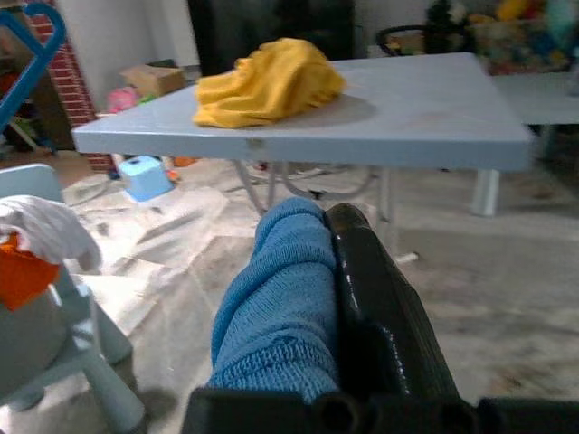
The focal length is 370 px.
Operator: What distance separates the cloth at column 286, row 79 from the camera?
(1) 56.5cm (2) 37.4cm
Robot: 1
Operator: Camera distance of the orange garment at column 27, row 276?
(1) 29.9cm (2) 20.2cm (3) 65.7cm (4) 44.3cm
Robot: 3
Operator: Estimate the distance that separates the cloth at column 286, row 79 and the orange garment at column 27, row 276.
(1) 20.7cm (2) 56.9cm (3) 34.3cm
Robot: 2
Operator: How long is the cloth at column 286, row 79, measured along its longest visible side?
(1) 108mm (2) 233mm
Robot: 2
